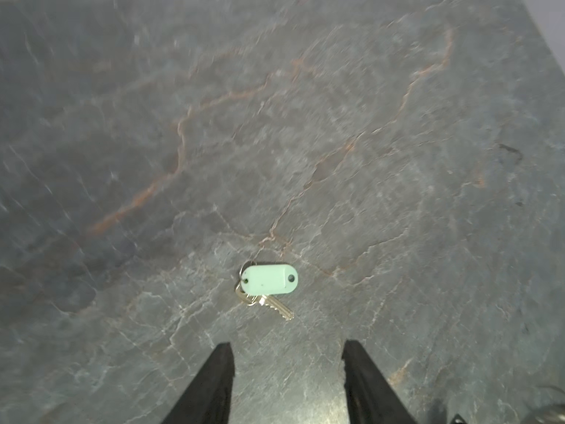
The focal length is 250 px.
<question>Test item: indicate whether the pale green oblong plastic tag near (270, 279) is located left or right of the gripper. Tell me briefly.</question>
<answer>Left, I think.</answer>
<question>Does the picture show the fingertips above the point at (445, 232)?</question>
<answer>No.</answer>
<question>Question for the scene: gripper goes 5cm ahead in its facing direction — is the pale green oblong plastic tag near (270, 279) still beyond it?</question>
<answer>Yes</answer>
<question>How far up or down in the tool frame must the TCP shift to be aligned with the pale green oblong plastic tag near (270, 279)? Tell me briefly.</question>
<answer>The gripper should go 4.8cm down.</answer>
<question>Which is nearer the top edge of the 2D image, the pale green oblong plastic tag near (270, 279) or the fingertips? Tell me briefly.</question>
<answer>The pale green oblong plastic tag near (270, 279) is closer to the top edge than the fingertips.</answer>
